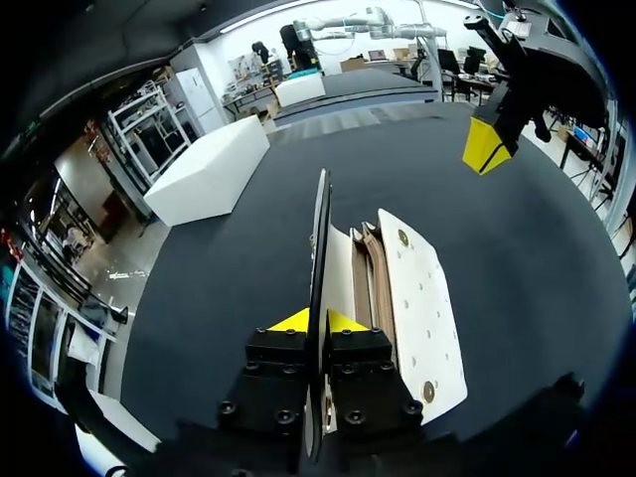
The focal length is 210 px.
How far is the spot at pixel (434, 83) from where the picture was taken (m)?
1.43 m

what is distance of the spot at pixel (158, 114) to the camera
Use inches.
93 in

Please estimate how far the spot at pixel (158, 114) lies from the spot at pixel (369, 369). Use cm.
419 cm

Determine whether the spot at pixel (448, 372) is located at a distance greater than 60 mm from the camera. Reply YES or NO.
YES

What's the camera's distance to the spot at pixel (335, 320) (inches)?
4 in

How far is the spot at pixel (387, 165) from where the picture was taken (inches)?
18 in

